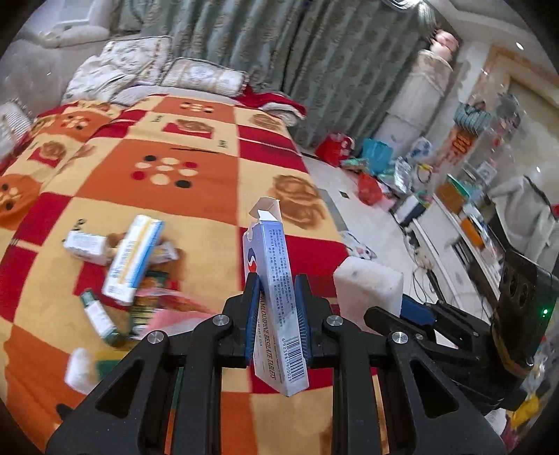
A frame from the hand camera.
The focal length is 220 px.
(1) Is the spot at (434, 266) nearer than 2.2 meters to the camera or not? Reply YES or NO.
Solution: YES
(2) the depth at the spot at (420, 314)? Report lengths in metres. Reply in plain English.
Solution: It's 0.15 meters away.
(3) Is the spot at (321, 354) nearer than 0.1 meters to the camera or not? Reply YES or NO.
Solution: YES
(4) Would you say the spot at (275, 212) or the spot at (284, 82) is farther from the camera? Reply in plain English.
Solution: The spot at (284, 82) sits farther back.
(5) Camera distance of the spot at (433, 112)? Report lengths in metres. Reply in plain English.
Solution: It's about 1.68 meters away.
